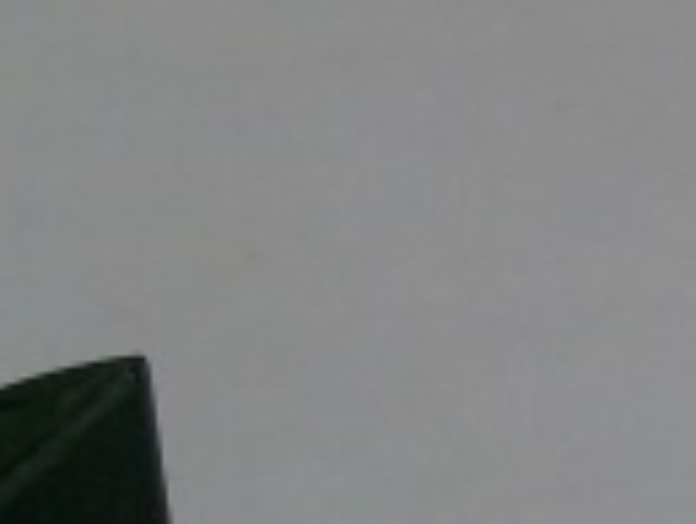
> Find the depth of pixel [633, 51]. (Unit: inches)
around 12.0 inches
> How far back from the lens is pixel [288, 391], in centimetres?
around 22.3 centimetres
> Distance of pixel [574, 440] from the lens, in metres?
around 0.211 metres
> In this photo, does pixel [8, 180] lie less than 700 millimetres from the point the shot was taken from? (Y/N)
Y
